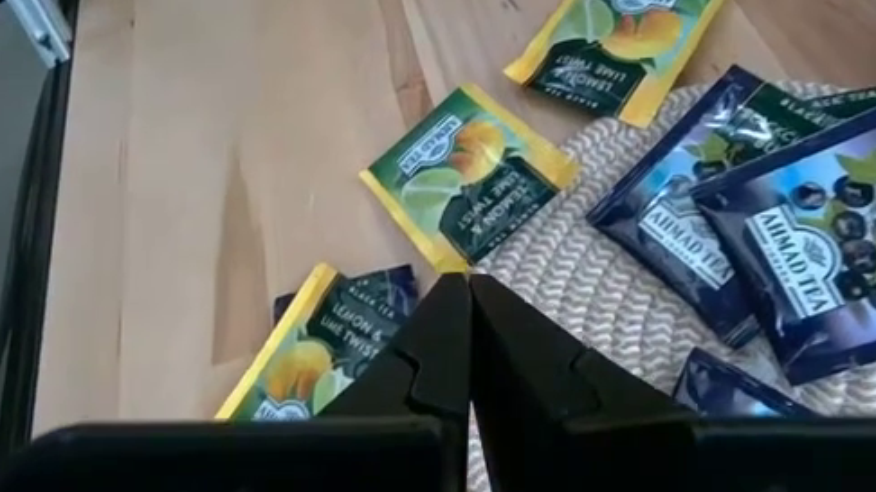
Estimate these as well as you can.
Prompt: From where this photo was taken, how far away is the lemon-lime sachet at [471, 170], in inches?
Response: 9.4 inches

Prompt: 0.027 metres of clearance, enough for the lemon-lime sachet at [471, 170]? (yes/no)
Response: no

